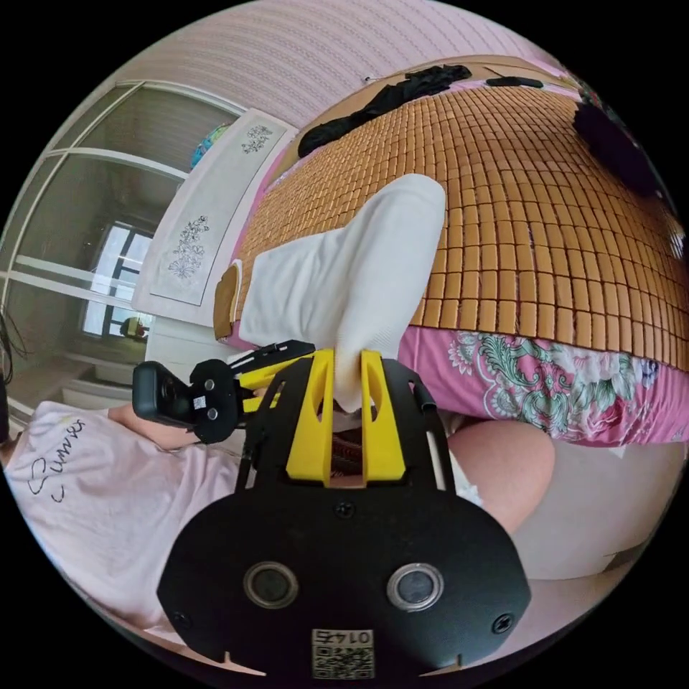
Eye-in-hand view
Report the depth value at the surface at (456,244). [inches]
9.7
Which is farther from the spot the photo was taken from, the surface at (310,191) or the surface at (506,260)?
surface at (310,191)
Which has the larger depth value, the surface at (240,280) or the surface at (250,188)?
surface at (250,188)
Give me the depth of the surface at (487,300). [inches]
8.3
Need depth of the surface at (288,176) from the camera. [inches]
33.2
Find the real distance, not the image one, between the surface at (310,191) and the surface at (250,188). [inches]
38.8
